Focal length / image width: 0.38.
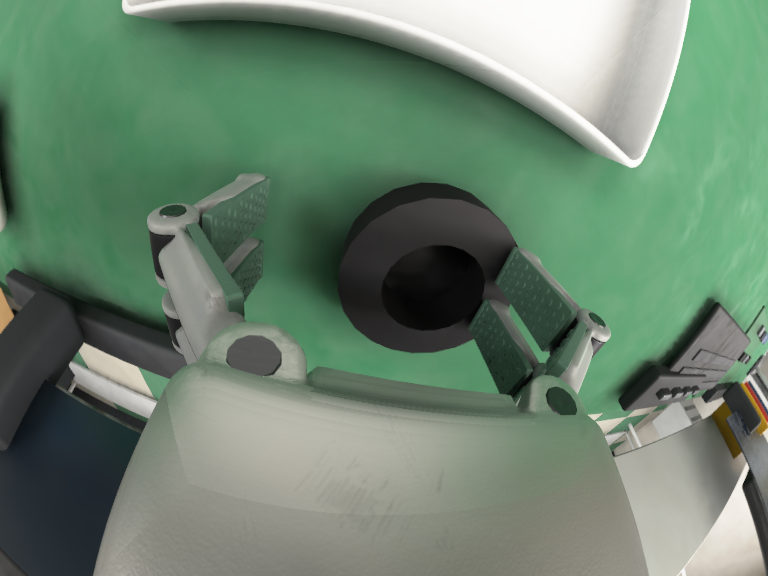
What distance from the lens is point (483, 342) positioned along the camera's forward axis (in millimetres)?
132

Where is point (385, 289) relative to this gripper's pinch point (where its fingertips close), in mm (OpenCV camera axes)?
(-1, 14, 26)

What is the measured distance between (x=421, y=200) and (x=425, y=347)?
0.274ft

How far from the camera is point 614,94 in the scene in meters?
0.093

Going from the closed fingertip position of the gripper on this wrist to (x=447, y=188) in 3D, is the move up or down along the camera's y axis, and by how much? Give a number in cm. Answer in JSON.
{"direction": "up", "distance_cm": 3.2}

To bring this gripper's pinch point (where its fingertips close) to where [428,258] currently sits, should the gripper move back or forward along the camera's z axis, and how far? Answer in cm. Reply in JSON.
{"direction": "forward", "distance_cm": 2.4}

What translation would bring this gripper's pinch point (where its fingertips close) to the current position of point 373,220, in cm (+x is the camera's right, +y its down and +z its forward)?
(-0.6, -1.4, -1.5)

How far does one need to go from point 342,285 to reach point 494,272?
71 millimetres

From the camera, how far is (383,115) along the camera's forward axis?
0.367 feet

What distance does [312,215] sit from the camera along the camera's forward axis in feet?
0.456

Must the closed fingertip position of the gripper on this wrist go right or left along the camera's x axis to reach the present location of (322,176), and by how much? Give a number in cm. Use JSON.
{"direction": "left", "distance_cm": 3.1}

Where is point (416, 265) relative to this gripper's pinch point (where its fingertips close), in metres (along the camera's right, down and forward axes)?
(0.016, 0.001, 0.027)

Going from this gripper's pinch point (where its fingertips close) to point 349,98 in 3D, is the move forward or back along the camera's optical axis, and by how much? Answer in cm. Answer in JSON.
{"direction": "back", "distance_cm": 2.2}

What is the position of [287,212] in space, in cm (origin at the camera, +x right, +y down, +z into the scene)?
(-4.9, -3.8, 13.7)

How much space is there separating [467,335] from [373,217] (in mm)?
84

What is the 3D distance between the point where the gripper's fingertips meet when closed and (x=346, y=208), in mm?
34

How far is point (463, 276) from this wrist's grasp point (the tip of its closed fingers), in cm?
5.5

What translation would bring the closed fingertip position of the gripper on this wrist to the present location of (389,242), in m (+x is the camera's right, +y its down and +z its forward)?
(0.001, -0.006, -0.010)

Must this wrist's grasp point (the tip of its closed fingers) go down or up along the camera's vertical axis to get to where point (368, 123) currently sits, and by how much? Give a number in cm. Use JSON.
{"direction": "up", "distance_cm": 6.0}

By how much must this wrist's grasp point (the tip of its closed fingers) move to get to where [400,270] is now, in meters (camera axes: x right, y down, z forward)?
(0.007, 0.003, 0.028)
